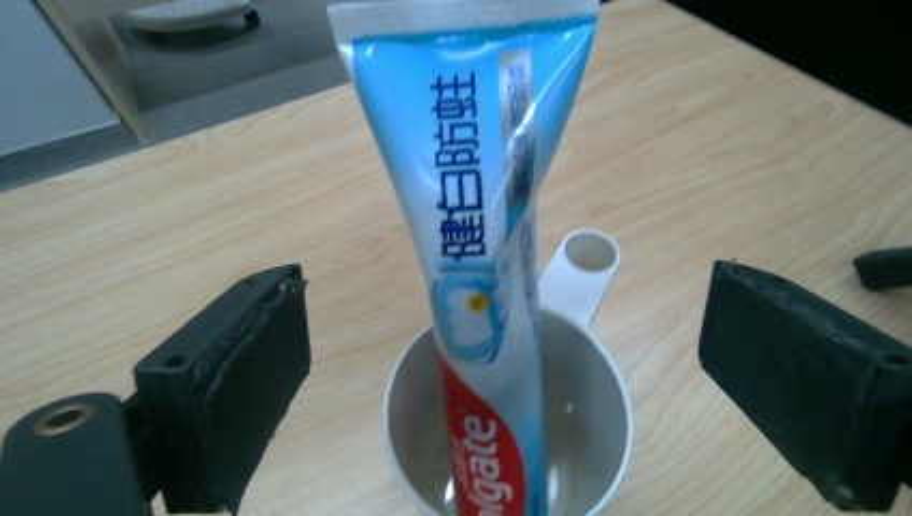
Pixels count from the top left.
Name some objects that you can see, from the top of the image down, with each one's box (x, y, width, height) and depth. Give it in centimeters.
1. white cup: [383, 230, 249, 286], 16.4 cm
2. black plastic part: [699, 262, 213, 250], 8.0 cm
3. black plastic part: [133, 267, 177, 245], 7.5 cm
4. black plastic part: [0, 393, 151, 123], 6.1 cm

